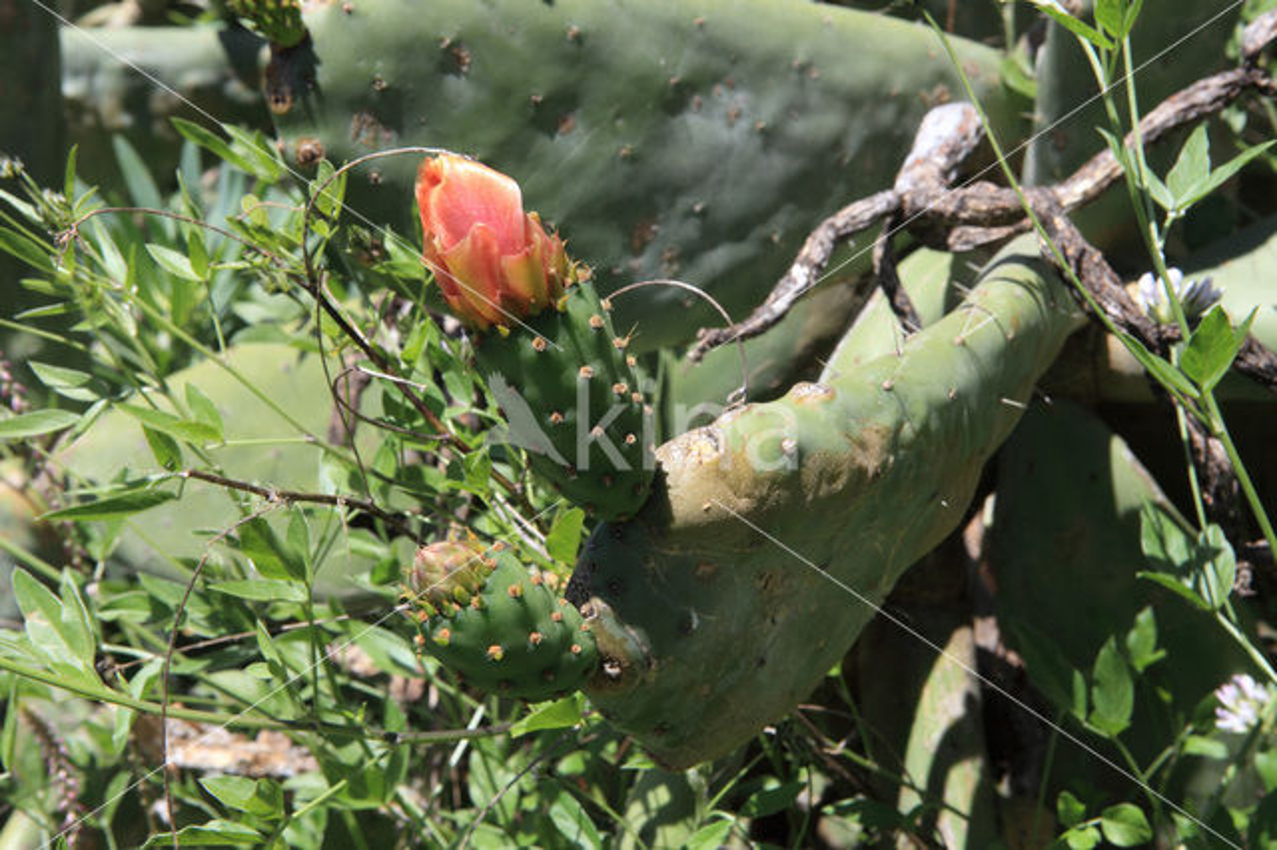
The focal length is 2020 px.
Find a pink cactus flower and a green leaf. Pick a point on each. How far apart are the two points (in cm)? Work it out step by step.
Pink cactus flower: at (485, 244), depth ≈ 69.2 cm
Green leaf: at (112, 505), depth ≈ 85.3 cm
Gap across the image ≈ 19.5 cm
Depth gap = 85.3 − 69.2 = 16.1 cm
Total distance = √(gap across the image² + depth gap²) = √(19.5² + 16.1²) = 25.3 cm
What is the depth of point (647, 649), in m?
0.771
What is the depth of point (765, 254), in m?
1.125
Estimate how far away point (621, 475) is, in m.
0.742
